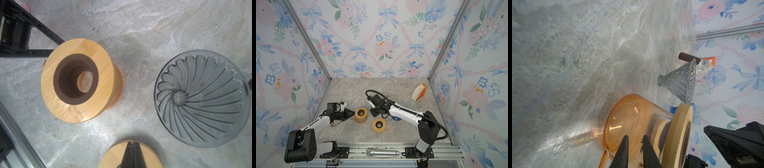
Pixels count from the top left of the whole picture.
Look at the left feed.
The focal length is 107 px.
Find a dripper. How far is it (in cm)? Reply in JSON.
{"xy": [201, 99], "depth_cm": 17.4}
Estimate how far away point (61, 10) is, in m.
0.266
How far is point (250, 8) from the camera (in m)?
0.213
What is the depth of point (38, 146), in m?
0.234
